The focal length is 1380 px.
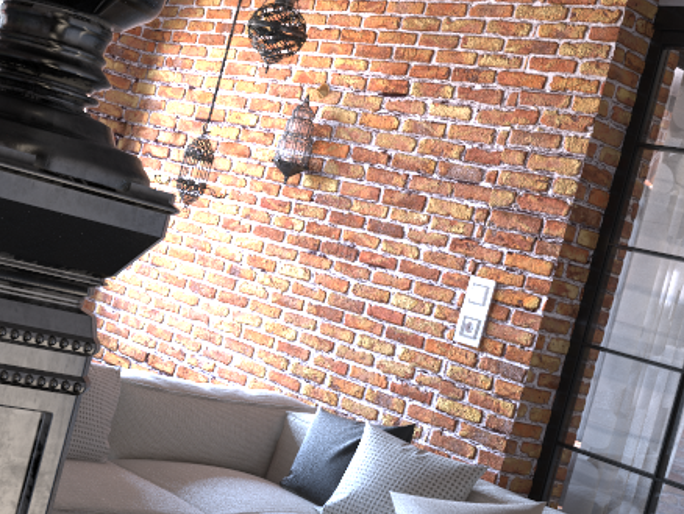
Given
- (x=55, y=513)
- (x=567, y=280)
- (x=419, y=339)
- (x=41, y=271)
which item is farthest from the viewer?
(x=419, y=339)

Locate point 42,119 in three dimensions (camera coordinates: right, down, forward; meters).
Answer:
(-0.23, -0.11, 1.05)

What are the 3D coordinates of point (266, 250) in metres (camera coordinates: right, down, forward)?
(-0.34, -0.03, 6.24)

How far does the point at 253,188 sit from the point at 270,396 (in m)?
1.22

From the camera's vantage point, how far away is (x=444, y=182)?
5548mm

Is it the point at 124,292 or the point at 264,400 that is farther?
the point at 124,292

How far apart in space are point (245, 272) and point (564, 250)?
5.66 feet

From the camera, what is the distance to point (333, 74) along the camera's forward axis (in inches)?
242

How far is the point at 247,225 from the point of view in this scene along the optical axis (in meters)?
6.37

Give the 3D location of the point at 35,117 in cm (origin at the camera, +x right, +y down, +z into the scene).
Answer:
(-24, -11, 105)

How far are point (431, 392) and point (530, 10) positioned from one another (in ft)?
4.96

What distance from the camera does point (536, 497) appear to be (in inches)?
204

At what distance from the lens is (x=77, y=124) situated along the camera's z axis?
1.06m

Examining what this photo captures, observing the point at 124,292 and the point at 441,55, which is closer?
the point at 441,55

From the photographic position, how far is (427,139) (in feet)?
18.6

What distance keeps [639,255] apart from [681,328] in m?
0.32

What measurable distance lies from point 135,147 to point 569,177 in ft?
9.11

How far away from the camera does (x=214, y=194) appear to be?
21.6 ft

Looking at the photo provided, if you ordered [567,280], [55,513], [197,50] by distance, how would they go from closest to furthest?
1. [55,513]
2. [567,280]
3. [197,50]

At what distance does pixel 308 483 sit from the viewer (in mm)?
4956

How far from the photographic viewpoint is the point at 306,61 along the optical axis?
6.29 m

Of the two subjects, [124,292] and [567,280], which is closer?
[567,280]

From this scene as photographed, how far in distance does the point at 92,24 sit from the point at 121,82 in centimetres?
624
